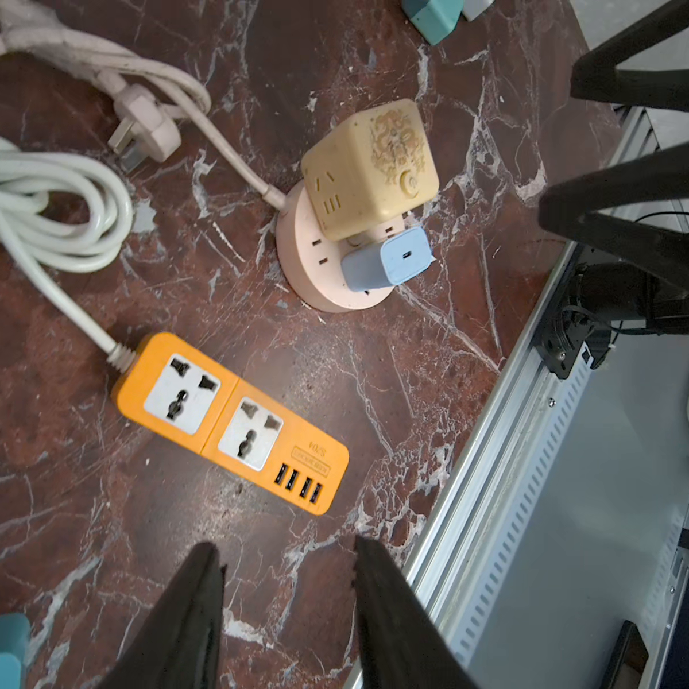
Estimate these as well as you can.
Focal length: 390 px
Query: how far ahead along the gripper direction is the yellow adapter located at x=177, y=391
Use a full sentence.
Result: Only counting the approach direction, the yellow adapter located at x=177, y=391 is forward of the fingertip plane by 12.3 centimeters.
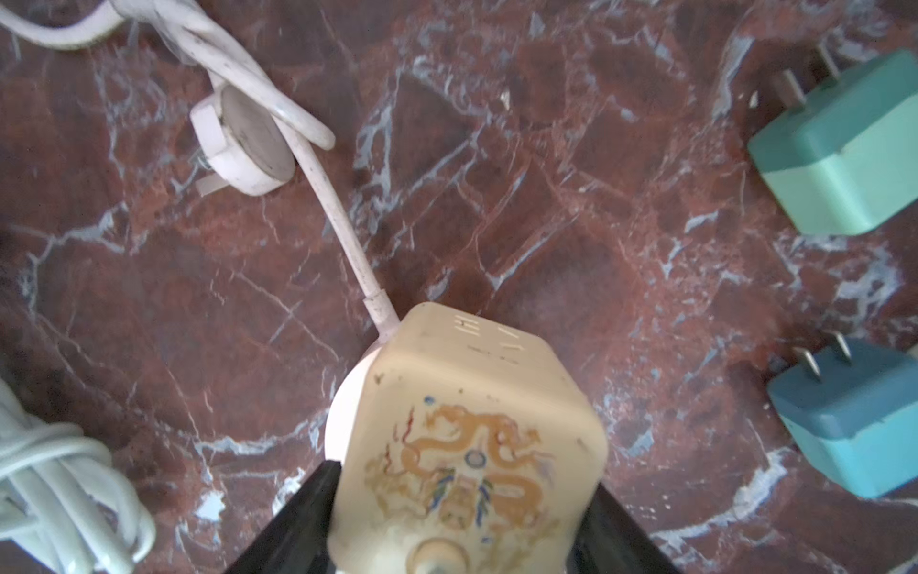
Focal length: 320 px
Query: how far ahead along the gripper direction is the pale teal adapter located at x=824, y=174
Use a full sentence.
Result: Only counting the approach direction, the pale teal adapter located at x=824, y=174 is forward of the fingertip plane by 5.9 centimeters.
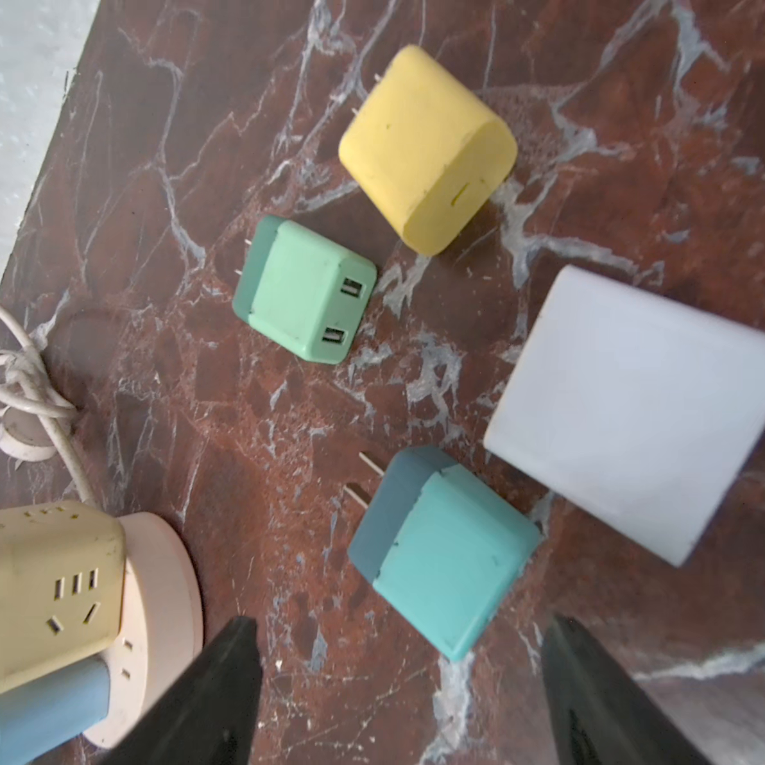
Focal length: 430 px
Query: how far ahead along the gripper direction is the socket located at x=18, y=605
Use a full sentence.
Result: Only counting the approach direction, the socket located at x=18, y=605 is forward of the fingertip plane by 5.2 centimeters.
